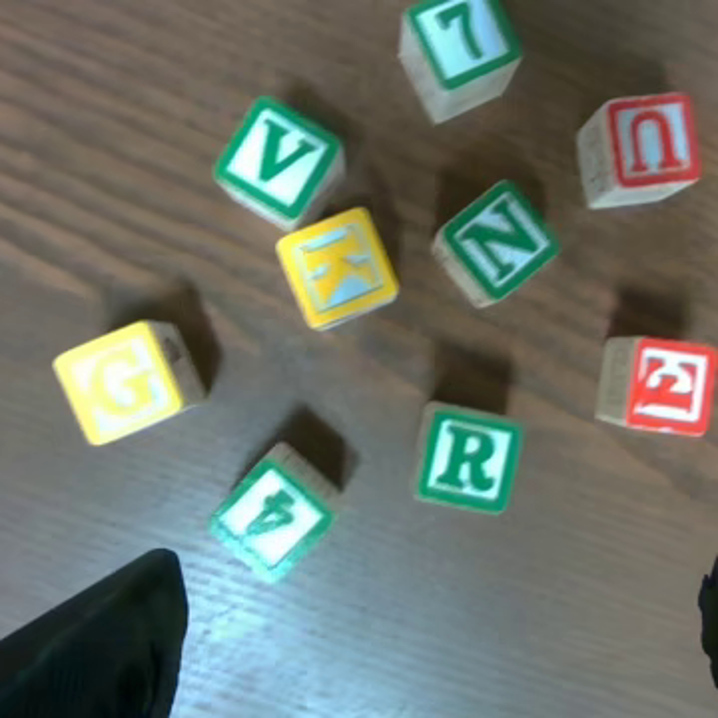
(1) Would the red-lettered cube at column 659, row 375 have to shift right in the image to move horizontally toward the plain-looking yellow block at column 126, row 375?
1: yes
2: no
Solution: 2
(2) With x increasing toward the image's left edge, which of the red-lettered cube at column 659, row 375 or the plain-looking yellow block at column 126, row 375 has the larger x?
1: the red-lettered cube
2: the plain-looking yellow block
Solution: 2
